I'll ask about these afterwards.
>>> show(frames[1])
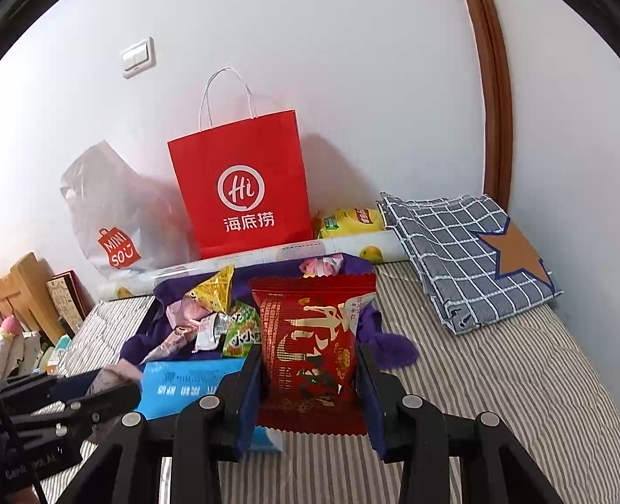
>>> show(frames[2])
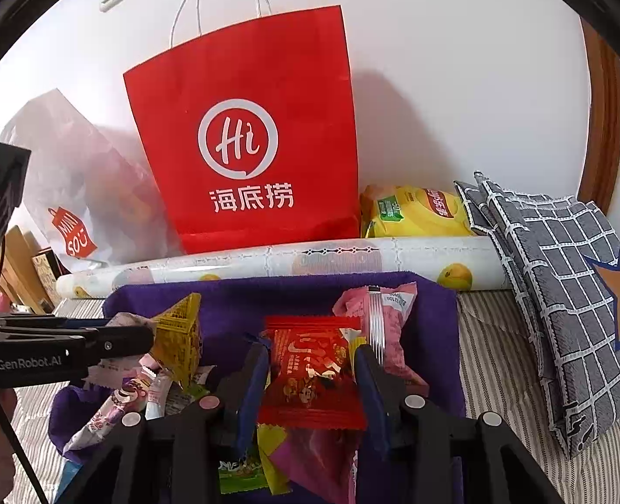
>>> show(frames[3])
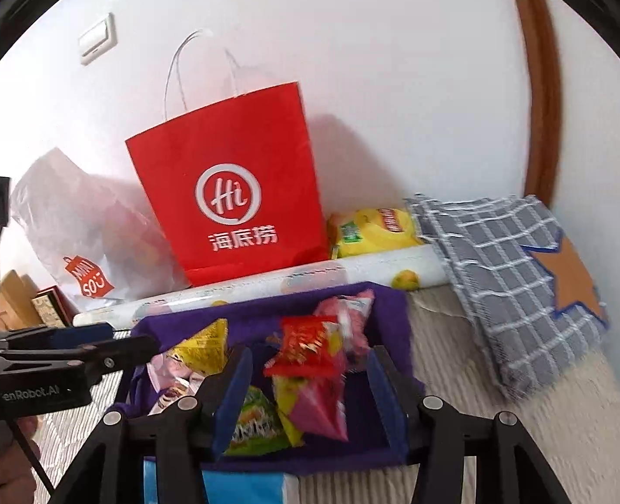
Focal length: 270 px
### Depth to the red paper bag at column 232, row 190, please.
From the lens, the red paper bag at column 232, row 190 is about 31.5 cm away.

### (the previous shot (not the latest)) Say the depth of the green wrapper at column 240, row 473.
The z-distance from the camera to the green wrapper at column 240, row 473 is 11.8 cm.

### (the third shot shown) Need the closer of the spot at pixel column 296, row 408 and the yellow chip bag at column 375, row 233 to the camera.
Of the spot at pixel column 296, row 408 and the yellow chip bag at column 375, row 233, the shallower in depth is the spot at pixel column 296, row 408.

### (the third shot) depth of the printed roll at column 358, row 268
The z-distance from the camera to the printed roll at column 358, row 268 is 33.5 cm.

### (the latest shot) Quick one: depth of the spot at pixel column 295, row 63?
The spot at pixel column 295, row 63 lies at roughly 33.5 cm from the camera.

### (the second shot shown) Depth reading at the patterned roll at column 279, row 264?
The patterned roll at column 279, row 264 is at a depth of 25.2 cm.

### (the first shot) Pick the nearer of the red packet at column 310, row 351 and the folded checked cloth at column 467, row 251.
Measured from the camera, the closer of the red packet at column 310, row 351 and the folded checked cloth at column 467, row 251 is the red packet.

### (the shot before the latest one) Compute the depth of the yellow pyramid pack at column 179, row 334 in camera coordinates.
The estimated depth of the yellow pyramid pack at column 179, row 334 from the camera is 16.5 cm.

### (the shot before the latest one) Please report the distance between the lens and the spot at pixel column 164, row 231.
The depth of the spot at pixel column 164, row 231 is 33.5 cm.

